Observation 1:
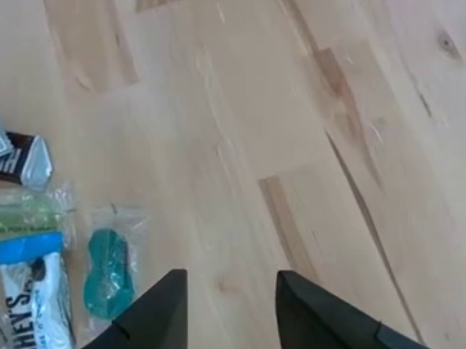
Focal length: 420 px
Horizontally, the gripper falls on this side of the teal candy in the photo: right
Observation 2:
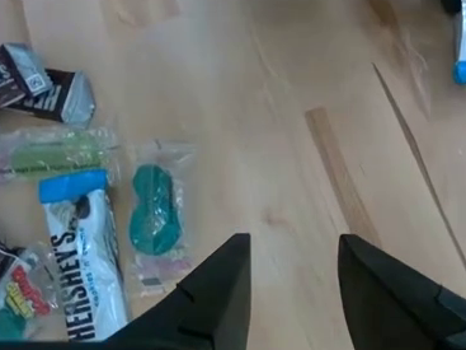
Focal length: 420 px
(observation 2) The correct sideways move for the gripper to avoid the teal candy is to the right.
